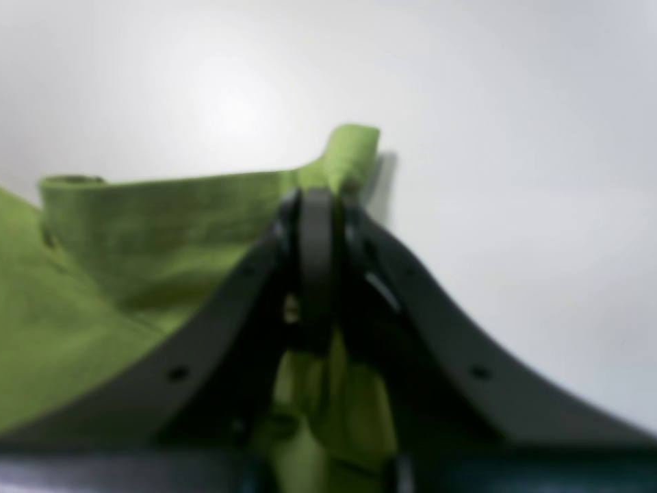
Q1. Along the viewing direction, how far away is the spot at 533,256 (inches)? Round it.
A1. about 5 in

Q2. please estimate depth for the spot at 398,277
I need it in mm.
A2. about 80 mm

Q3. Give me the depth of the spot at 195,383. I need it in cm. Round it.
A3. about 6 cm

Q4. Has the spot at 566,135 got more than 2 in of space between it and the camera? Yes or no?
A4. yes

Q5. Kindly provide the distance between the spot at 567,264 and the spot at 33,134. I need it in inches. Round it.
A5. about 9 in

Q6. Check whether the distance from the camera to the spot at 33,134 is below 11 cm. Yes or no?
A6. no

